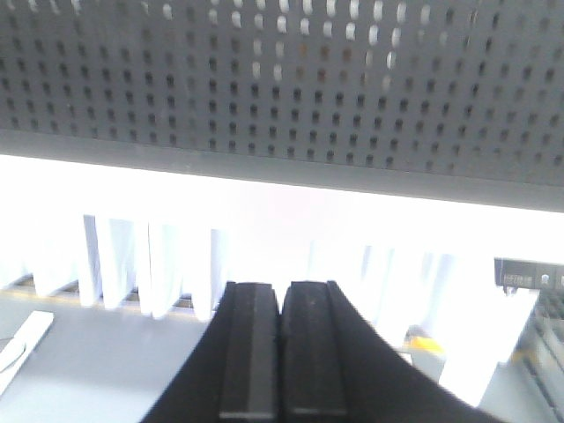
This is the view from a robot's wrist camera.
* **the surface at (x=211, y=299) distance from the surface at (x=185, y=281) (cm):** 11
* **distance between the surface at (x=394, y=400) and the surface at (x=412, y=67) (cm):** 29
* **camera-nearest of the surface at (x=471, y=178) and the surface at (x=211, y=299):** surface at (x=471, y=178)
* **the surface at (x=412, y=67) compared to the surface at (x=394, y=400), nearer:** surface at (x=394, y=400)
* **camera depth of the surface at (x=96, y=236) (cm):** 127
* **camera depth of the surface at (x=488, y=306) (cm):** 73
* **the surface at (x=185, y=281) distance to camera (cm):** 136
